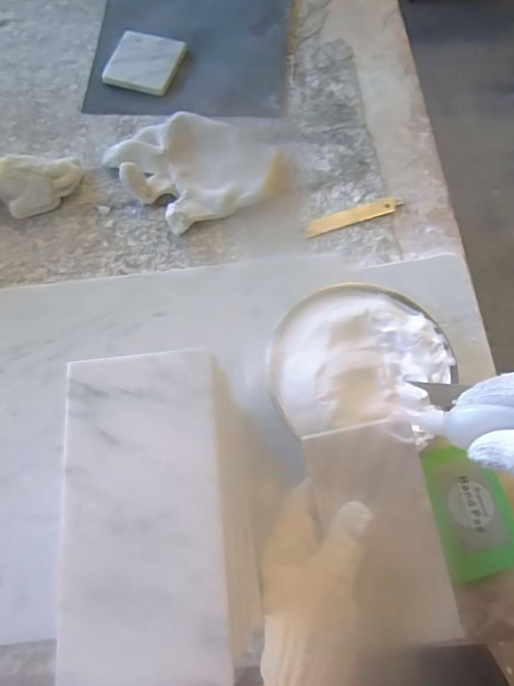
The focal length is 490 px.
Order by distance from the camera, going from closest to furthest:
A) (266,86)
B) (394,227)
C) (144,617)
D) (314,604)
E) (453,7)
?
(144,617)
(314,604)
(394,227)
(266,86)
(453,7)

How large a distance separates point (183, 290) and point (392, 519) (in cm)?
27.0

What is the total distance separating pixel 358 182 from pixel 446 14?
1.440m

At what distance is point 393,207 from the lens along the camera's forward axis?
504mm

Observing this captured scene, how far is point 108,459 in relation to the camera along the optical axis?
243mm

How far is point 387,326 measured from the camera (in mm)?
404

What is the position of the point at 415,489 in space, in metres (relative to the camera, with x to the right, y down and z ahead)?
(0.108, 0.101, 0.336)

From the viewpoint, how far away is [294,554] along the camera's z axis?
33.1 cm

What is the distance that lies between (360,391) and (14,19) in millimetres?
621

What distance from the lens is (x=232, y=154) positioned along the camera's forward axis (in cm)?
52.1

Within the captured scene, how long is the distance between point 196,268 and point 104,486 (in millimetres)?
281

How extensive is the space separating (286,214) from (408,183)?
137 millimetres

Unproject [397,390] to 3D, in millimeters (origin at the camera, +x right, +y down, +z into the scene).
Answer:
(111, 38, 389)

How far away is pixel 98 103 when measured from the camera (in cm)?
55.7

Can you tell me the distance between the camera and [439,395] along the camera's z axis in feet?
1.263

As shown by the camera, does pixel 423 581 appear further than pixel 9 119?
No

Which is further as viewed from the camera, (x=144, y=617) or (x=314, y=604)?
(x=314, y=604)

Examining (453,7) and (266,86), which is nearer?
(266,86)

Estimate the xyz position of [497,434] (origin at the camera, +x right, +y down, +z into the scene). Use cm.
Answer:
(14.7, 5.6, 29.9)

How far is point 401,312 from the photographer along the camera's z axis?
40.8cm

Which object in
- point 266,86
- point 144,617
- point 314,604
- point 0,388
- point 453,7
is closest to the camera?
point 144,617

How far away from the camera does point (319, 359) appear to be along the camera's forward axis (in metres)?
0.392

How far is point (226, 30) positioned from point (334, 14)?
133 millimetres
